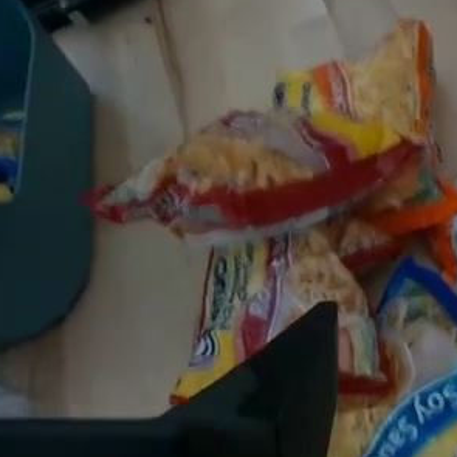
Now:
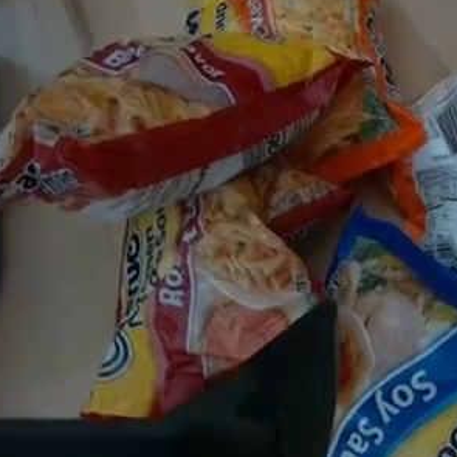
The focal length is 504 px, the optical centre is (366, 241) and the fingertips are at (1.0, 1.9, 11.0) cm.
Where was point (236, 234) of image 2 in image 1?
[318, 267]
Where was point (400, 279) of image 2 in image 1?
[437, 314]
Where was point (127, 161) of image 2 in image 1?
[260, 205]
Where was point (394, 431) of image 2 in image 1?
[426, 428]
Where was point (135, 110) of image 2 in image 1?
[268, 170]
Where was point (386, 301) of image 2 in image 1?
[426, 330]
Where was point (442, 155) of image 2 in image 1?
out of view
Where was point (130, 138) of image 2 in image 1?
[264, 190]
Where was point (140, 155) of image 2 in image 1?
[267, 202]
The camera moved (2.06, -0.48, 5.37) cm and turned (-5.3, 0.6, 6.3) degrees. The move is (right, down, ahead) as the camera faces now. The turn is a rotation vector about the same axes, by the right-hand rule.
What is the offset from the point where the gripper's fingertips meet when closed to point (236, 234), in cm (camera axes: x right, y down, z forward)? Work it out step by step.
Match in image 1: (318, 267)
Lens distortion: small
Without the rotation = (318, 267) rotated by (5.3, -0.6, -6.3) degrees = (313, 226)
Parallax in x = 313 - 236 = 77 px
Pixels from centre = 313 - 366 = -53 px
Depth = (focal length * move right - pixels from centre * move ahead) / parallax = (504 * 2.06 - (-53) * 5.37) / 77 = (1038.24 - (-284.61)) / 77 = 1322.85 / 77 = 17.2 cm
Right of the camera = (x - centre x) * depth / focal length = (236 - 366) * 17.2 / 504 = -4.4 cm
Down from the camera = (y - centre y) * depth / focal length = (234 - 241) * 17.2 / 504 = -0.2 cm
Offset = (right, down, depth) - fingertips = (-4.4, -0.2, 17.2) - (1.0, 1.9, 11.0) = (-5.4, -2.1, 6.2) cm
If I closed now, would that point be between the fingertips? no
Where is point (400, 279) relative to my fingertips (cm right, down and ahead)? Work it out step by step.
Match in image 1: (437, 314)
Lens distortion: small
Without the rotation = (437, 314) rotated by (5.3, -0.6, -6.3) degrees = (436, 259)
Parallax in x = 436 - 400 = 36 px
Pixels from centre = 436 - 366 = 70 px
Depth = (focal length * move right - pixels from centre * move ahead) / parallax = (504 * 2.06 - 70 * 5.37) / 36 = (1038.24 - 375.9) / 36 = 662.34 / 36 = 18.4 cm
Right of the camera = (x - centre x) * depth / focal length = (400 - 366) * 18.4 / 504 = 1.2 cm
Down from the camera = (y - centre y) * depth / focal length = (279 - 241) * 18.4 / 504 = 1.4 cm
Offset = (right, down, depth) - fingertips = (1.2, 1.4, 18.4) - (1.0, 1.9, 11.0) = (0.2, -0.5, 7.4) cm
If I closed now, would that point be between the fingertips? no
